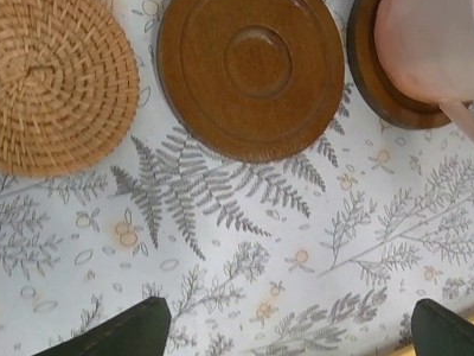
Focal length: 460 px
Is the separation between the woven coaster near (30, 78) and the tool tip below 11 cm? No
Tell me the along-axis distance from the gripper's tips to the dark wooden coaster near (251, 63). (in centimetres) Around 16.4 cm to go.
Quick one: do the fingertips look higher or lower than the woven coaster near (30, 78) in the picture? In the picture, the fingertips appear lower than the woven coaster near (30, 78).
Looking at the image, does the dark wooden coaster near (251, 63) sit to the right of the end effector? No
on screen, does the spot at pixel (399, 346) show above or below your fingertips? In the shot, the spot at pixel (399, 346) is below the fingertips.
